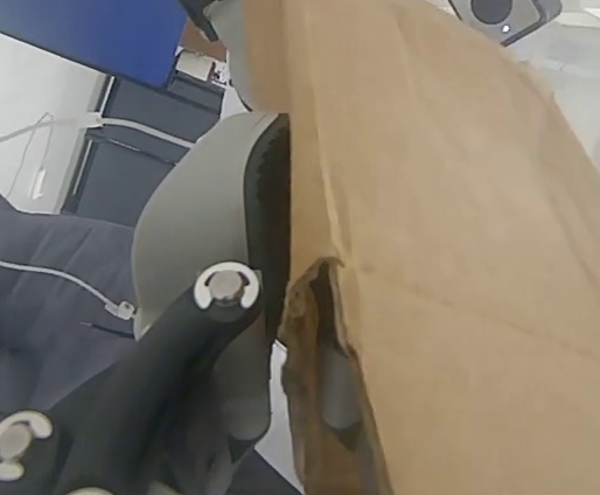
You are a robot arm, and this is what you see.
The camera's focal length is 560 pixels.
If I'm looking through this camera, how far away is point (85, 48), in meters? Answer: About 0.599 m.
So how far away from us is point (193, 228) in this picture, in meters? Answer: About 0.106 m.
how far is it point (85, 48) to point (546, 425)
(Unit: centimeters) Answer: About 63.8 cm.
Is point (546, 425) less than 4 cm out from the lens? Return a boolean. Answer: False
